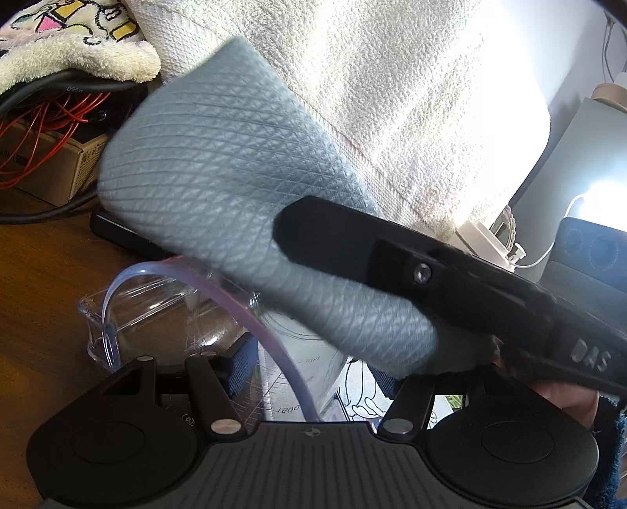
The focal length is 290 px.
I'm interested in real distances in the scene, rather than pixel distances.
How distant is the spot at pixel (243, 32) from the spot at pixel (148, 366)? -> Around 21.1 centimeters, point to point.
What's the distance from my viewpoint to the spot at pixel (511, 387)? -> Its depth is about 7.0 centimeters.
closer one? the spot at pixel (148, 366) / the spot at pixel (392, 190) -> The spot at pixel (148, 366) is nearer.
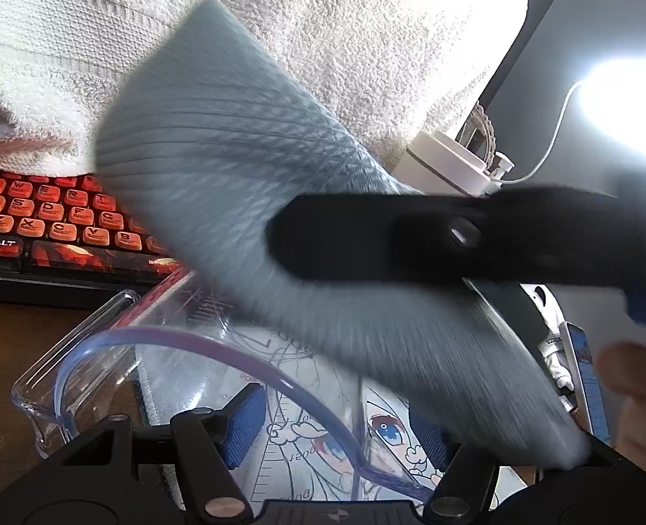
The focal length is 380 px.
How distant is the spot at pixel (601, 308) from the spot at pixel (283, 452)? -> Around 46.7 centimeters, point to point.
What's the distance from my viewpoint to the spot at pixel (283, 452)? -> Its depth is about 15.3 centimeters.
closer one? the spot at pixel (365, 114) / the spot at pixel (98, 244) -> The spot at pixel (98, 244) is nearer.
